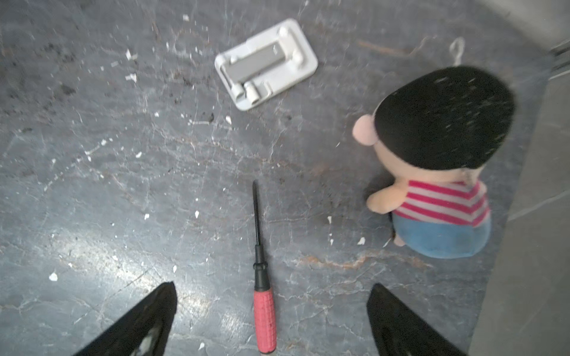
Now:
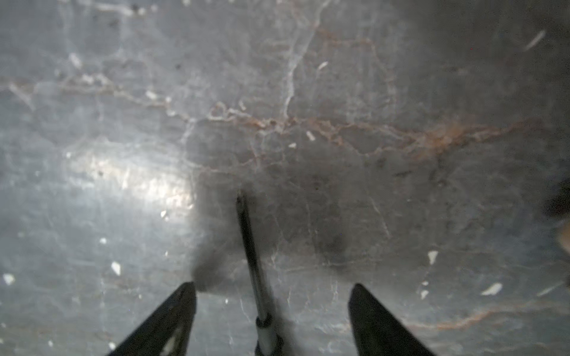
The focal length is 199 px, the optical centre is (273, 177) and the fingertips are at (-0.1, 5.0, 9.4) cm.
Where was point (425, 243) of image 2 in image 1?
[325, 211]
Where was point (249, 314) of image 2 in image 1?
[251, 248]
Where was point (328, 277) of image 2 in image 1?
[287, 227]
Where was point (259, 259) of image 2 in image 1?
[259, 214]
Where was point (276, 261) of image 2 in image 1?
[265, 216]
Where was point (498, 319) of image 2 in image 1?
[371, 262]
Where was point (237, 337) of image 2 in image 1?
[243, 265]
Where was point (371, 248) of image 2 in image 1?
[304, 212]
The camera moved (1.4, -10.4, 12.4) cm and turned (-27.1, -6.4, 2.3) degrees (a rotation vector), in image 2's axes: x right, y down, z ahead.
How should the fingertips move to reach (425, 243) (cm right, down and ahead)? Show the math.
In image 1: (325, 211)
Lens distortion: small
With the camera's turn undone = (325, 211) rotated by (27.1, 6.4, -2.3) degrees = (352, 111)
Shift in y = 111 - 243 = -132 px
Pixels from centre = 111 - 177 = -66 px
Depth = (focal length · move down - pixels from centre · move ahead) / shift = (199 · (-10.4) - (-66) · 12.4) / (-132) = (-2069.6 - (-818.4)) / (-132) = -1251.2 / (-132) = 9.5 cm
Right of the camera ≈ 7.3 cm
Down from the camera ≈ 2.9 cm
Offset = (right, down, depth) - fingertips = (7.3, 2.9, 9.5) - (-0.1, 5.0, 9.4) = (7.4, -2.1, 0.1) cm
Is that point where the fingertips would close? no
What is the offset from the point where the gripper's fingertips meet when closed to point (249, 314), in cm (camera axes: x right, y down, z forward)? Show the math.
In image 1: (251, 248)
Lens distortion: small
With the camera's turn undone = (251, 248) rotated by (27.1, 6.4, -2.3) degrees = (275, 151)
Shift in y = 151 - 314 = -163 px
Pixels from centre = 151 - 177 = -26 px
Depth = (focal length · move down - pixels from centre · move ahead) / shift = (199 · (-10.4) - (-26) · 12.4) / (-163) = (-2069.6 - (-322.4)) / (-163) = -1747.2 / (-163) = 10.7 cm
Right of the camera ≈ -1.3 cm
Down from the camera ≈ 6.9 cm
Offset = (right, down, depth) - fingertips = (-1.3, 6.9, 10.7) - (-0.1, 5.0, 9.4) = (-1.2, 1.9, 1.3) cm
Is that point where the fingertips would close? no
